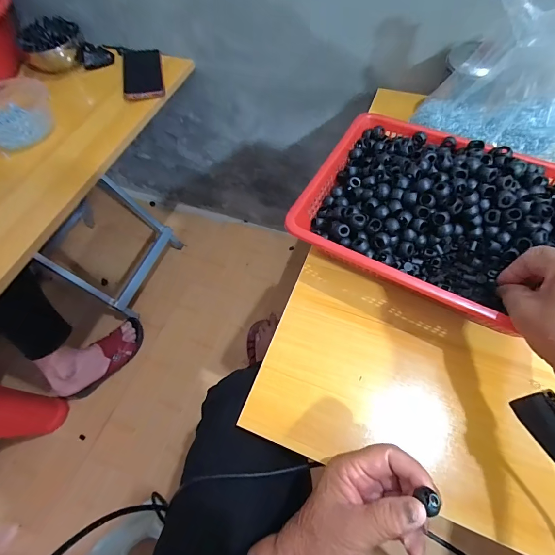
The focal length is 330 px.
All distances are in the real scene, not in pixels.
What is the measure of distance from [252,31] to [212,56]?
0.355 ft

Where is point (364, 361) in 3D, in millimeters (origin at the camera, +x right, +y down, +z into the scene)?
(93, 90, 350)

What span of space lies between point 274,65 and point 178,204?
676 mm

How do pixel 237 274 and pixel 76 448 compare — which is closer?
pixel 76 448

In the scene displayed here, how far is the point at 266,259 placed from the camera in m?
1.024

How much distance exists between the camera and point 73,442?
2.446 feet

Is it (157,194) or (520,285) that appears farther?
(157,194)

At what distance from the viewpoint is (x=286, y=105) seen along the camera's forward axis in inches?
26.93

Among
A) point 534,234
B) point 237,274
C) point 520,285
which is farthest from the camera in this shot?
point 237,274

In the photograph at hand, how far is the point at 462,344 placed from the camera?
353 mm

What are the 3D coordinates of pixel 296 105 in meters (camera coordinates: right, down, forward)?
(0.039, -0.357, 0.675)

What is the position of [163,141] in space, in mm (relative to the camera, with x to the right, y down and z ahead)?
(-329, -393, 942)

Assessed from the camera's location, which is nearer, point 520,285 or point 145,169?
point 520,285

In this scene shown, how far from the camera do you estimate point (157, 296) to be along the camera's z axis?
0.970 meters

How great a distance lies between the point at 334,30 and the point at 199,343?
2.442 ft

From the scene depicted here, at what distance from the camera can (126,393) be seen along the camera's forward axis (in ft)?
2.686

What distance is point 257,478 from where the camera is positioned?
0.310m

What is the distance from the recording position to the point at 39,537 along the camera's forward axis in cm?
68.8

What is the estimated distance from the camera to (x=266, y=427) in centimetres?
32.4

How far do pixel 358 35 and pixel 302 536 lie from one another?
0.676m

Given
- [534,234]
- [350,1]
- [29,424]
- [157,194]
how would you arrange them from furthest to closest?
[157,194] > [29,424] > [350,1] > [534,234]

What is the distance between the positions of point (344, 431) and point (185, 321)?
2.290 ft

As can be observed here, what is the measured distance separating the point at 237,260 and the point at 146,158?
1.393 feet
